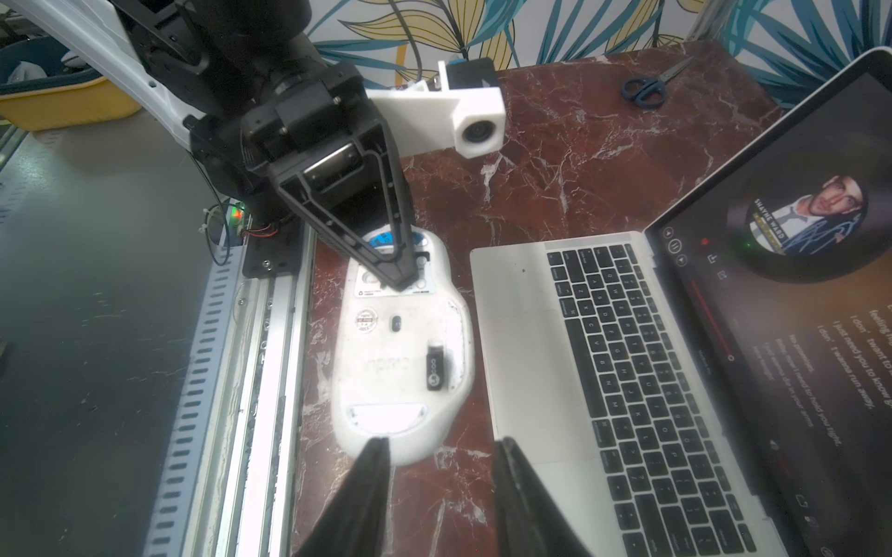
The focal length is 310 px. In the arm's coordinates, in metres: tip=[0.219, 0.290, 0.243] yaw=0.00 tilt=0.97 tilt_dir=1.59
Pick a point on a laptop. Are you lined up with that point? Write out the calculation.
Laptop: at (689, 346)
Going straight down, the gripper lands at: (441, 455)
Error right in the picture ≈ 0.252 m
Error up in the picture ≈ 0.096 m
Picture right, in the arm's axes = (cos(yaw), sin(yaw)) = (cos(0.00), sin(0.00)) = (1.000, 0.000)
Picture up, in the arm's axes = (-sin(yaw), cos(yaw)) = (0.000, 1.000)
Move = error right × picture right + error up × picture up = 0.252 × (1.000, 0.000) + 0.096 × (0.000, 1.000) = (0.252, 0.096) m
Target = tip + move = (0.219, 0.290) + (0.252, 0.096) = (0.471, 0.386) m
Length of the move = √(0.252² + 0.096²) = 0.270 m
Lined up (within 0.02 m)? 0.270 ≥ 0.02, so no
